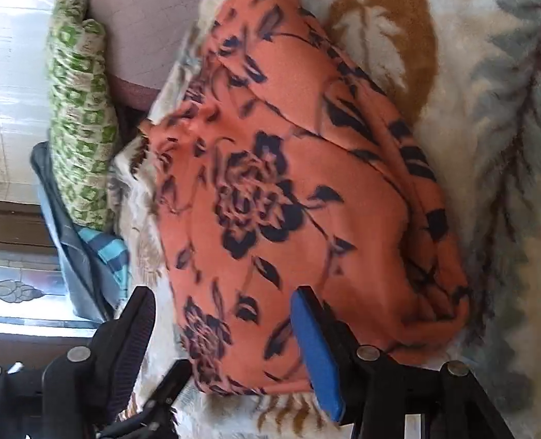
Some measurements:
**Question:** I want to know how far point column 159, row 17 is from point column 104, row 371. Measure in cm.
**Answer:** 53.6 centimeters

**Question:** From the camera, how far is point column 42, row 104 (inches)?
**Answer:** 32.2 inches

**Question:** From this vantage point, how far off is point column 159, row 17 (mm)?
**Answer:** 424 millimeters

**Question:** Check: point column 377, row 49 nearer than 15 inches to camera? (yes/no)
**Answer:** yes

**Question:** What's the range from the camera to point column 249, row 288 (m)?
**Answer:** 0.173 meters

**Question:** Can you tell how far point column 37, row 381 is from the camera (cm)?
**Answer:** 5.9 centimeters

